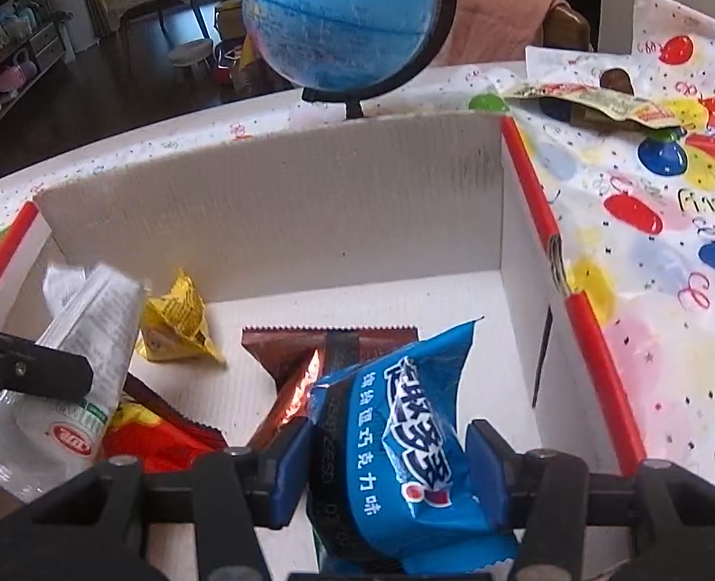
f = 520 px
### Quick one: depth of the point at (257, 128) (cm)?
~49.4 cm

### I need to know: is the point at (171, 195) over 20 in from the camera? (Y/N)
N

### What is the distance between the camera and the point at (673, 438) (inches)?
~8.2 in

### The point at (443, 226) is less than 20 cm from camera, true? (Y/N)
N

